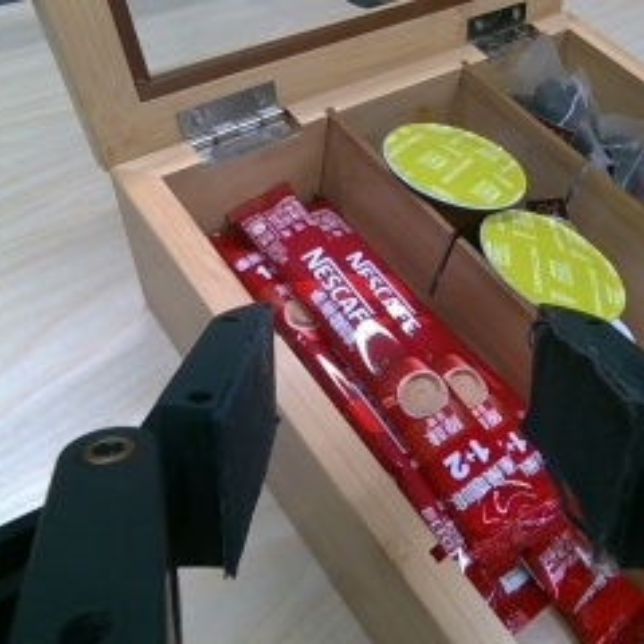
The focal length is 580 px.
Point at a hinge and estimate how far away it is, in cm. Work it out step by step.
Location: (240, 122)
Endpoints: (189, 139), (283, 108)
Apparent span = √((283 − 189)² + (139 − 108)²) = 99 px
Actual span ≈ 3.6 cm
Distance from the camera = focal length × actual span ÷ apparent span = 580 × 3.6 ÷ 99 = 21.1 cm
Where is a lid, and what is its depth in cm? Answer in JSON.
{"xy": [148, 63], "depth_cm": 18.3}
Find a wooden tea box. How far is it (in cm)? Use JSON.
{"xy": [390, 68], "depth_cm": 23.3}
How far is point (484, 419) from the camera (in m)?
0.178
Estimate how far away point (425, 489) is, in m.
0.164
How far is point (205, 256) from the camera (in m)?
0.169
